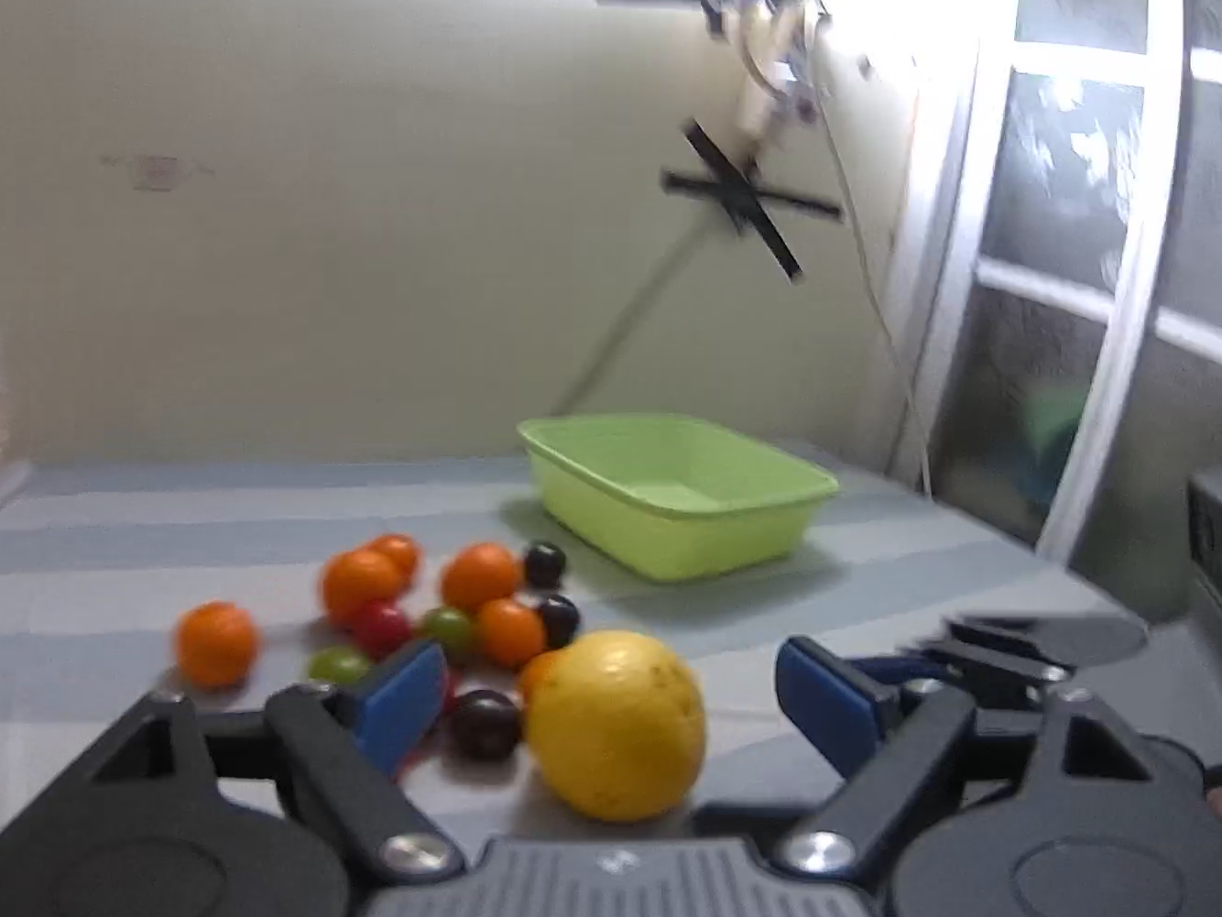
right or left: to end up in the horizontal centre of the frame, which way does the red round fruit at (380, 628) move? right
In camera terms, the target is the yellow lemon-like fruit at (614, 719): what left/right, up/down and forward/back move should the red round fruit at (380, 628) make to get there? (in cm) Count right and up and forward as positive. [10.3, -1.4, -6.9]
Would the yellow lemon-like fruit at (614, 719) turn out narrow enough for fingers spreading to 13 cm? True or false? True.
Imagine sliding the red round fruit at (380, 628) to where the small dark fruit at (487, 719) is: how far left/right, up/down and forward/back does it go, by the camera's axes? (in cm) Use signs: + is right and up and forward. [5.5, -2.5, -4.0]
